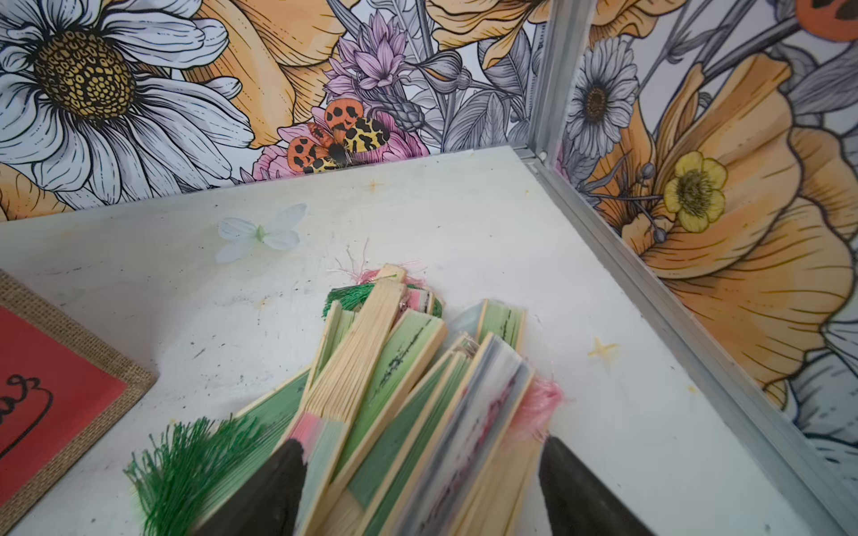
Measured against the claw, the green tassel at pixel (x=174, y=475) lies left.
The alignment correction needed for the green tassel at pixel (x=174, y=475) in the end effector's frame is 12.5 cm to the left and 6.2 cm down.
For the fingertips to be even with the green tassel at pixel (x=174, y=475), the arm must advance 3.0 cm.
